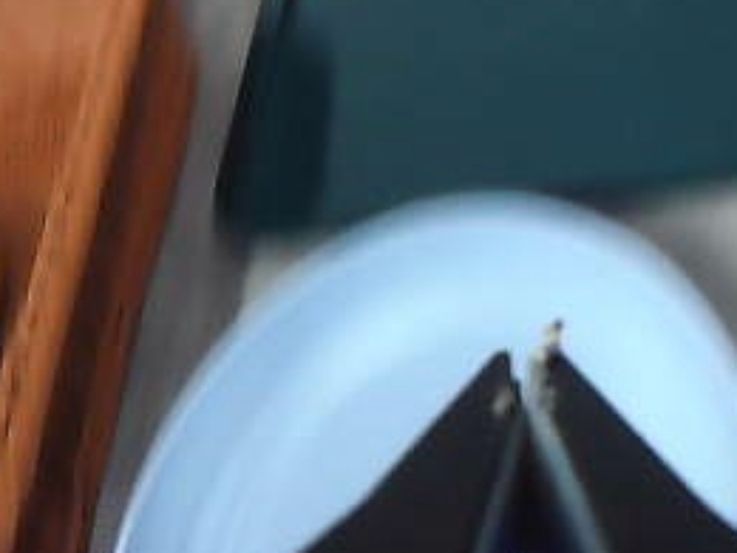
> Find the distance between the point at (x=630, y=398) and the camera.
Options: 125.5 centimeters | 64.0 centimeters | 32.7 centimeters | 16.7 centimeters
32.7 centimeters
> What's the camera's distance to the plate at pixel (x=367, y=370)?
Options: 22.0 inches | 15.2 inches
15.2 inches
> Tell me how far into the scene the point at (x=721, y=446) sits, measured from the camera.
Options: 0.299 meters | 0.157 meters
0.299 meters
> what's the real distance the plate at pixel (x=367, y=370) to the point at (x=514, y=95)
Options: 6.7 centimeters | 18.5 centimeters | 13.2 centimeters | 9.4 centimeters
9.4 centimeters
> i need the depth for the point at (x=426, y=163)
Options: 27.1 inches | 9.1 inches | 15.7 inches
15.7 inches
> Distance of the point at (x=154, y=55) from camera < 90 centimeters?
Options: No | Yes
Yes
